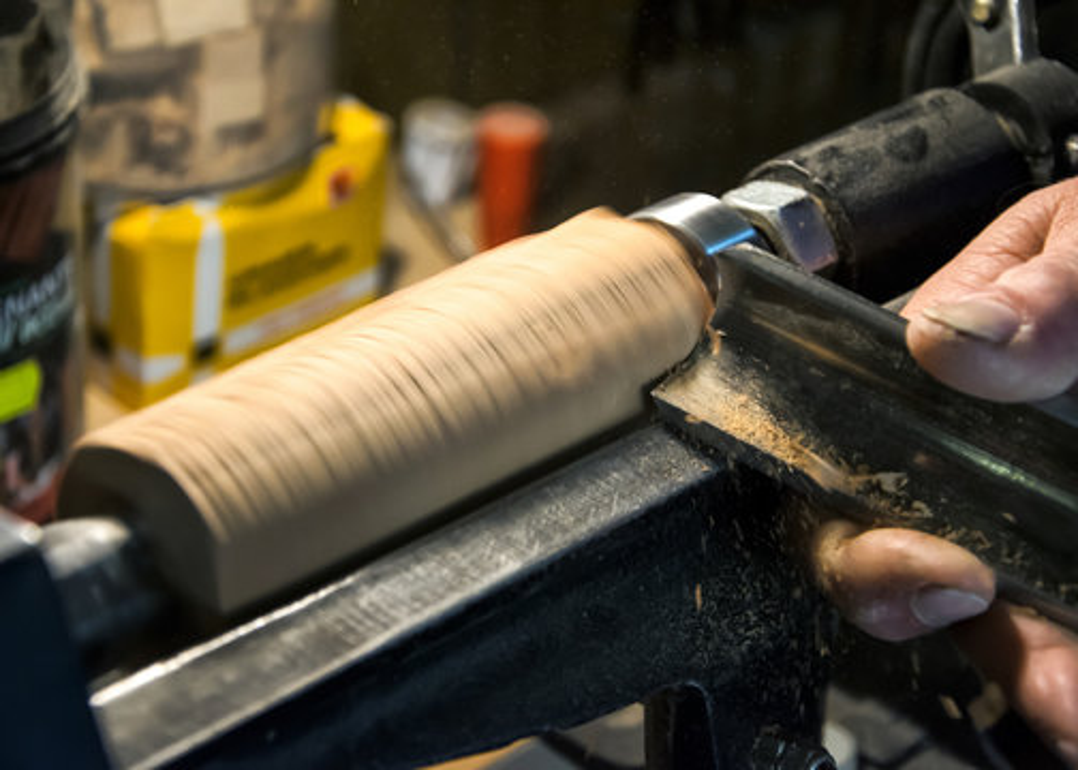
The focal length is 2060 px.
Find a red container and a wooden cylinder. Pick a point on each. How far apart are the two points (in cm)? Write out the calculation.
Red container: pixel (510, 170), depth ≈ 89.3 cm
Wooden cylinder: pixel (394, 411), depth ≈ 30.9 cm
Difference in the image plane ≈ 9.8 cm
Depth difference = 89.3 - 30.9 = 58.4 cm
Total distance = sqrt(difference in the image plane^2 + depth difference^2) = sqrt(9.8^2 + 58.4^2) = 59.2 cm
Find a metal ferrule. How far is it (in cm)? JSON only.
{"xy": [700, 229], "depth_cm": 34.4}
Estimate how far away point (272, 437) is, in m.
0.301
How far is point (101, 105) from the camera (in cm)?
71.4
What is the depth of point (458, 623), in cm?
28.9
